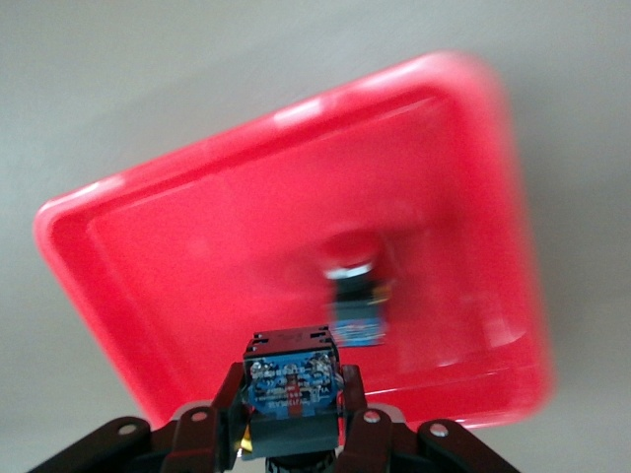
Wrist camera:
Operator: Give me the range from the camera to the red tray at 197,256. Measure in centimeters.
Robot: Approximately 30.6 cm
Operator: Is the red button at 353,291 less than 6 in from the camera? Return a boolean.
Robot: False
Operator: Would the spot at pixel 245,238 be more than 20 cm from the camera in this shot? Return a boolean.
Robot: True
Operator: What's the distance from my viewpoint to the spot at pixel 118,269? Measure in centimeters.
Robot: Approximately 32.2 cm
